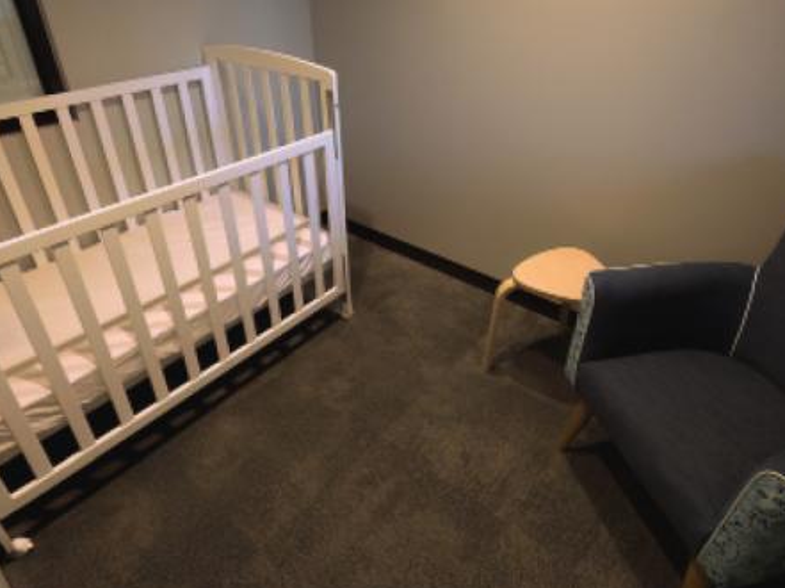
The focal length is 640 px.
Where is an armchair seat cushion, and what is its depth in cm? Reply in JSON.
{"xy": [691, 428], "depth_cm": 140.8}
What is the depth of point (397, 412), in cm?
195.5
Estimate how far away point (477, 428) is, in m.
1.902
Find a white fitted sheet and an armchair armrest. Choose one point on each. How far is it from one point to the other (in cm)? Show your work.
White fitted sheet: at (107, 312), depth ≈ 174.0 cm
Armchair armrest: at (659, 310), depth ≈ 159.2 cm
Offset in the image plane ≈ 144.4 cm
Depth offset = 174.0 - 159.2 = 14.8 cm
Total distance = sqrt(offset in the image plane^2 + depth offset^2) = sqrt(144.4^2 + 14.8^2) = 145.2 cm
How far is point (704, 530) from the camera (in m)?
1.254
